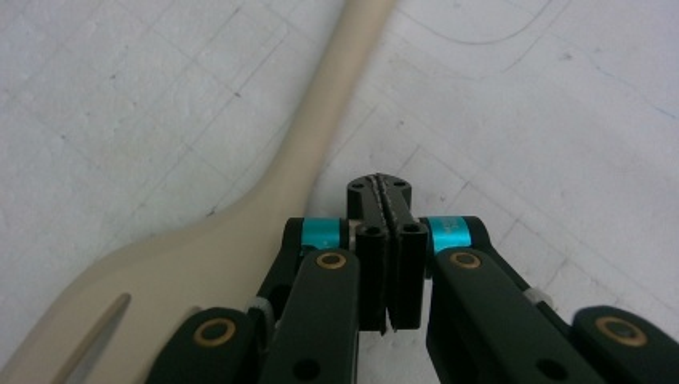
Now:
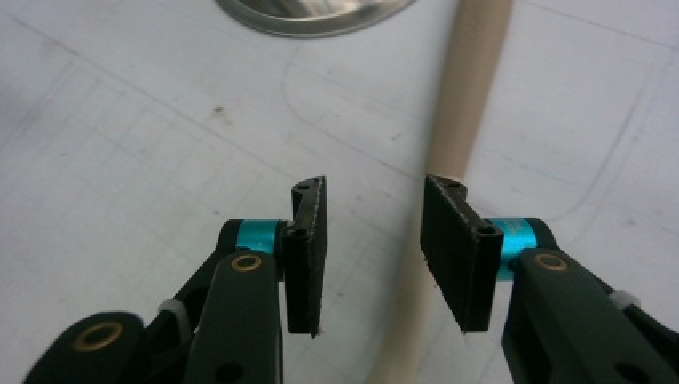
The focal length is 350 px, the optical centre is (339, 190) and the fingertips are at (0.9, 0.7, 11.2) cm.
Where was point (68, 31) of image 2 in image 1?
out of view
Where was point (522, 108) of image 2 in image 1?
out of view
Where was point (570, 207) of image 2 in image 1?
[512, 32]
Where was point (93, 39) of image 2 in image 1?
out of view
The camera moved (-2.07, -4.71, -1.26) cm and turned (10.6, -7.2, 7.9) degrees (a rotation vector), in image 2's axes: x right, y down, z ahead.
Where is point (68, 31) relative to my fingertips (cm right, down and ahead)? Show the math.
Match in image 1: out of view, so can't triangulate
Depth by eye ≈ 20.9 cm
Right of the camera ≈ -16.4 cm
Down from the camera ≈ -9.7 cm
Offset = (right, down, depth) - fingertips = (-16.4, -9.7, 20.9) - (0.9, 0.7, 11.2) = (-17.3, -10.4, 9.7) cm
Between the fingers? no
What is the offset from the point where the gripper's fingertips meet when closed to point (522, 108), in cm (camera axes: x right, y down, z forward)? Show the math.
Match in image 1: out of view, so can't triangulate
Depth by eye ≈ 14.6 cm
Right of the camera = (x - centre x) · depth / focal length = (522 - 339) · 14.6 / 350 = 7.6 cm
Down from the camera = (y - centre y) · depth / focal length = (108 - 190) · 14.6 / 350 = -3.4 cm
Offset = (right, down, depth) - fingertips = (7.6, -3.4, 14.6) - (0.9, 0.7, 11.2) = (6.7, -4.1, 3.4) cm
Between the fingers? no
